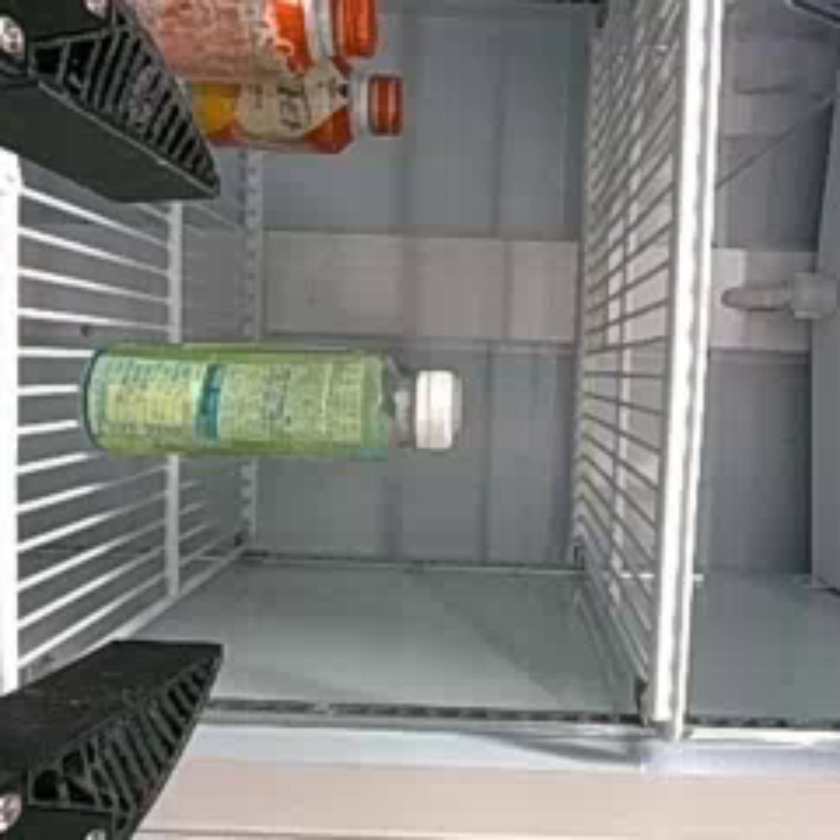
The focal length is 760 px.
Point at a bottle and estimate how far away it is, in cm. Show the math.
Pixel: (253, 400)
Endpoints: (82, 395), (460, 407)
Apparent size = sqrt((460 - 82)^2 + (407 - 395)^2) = 378 px
True size ≈ 18.2 cm
Depth = focal length * true size / apparent size = 760 * 18.2 / 378 = 36.6 cm
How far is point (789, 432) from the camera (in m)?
0.655
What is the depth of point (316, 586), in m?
0.562
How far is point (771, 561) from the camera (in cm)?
66.1
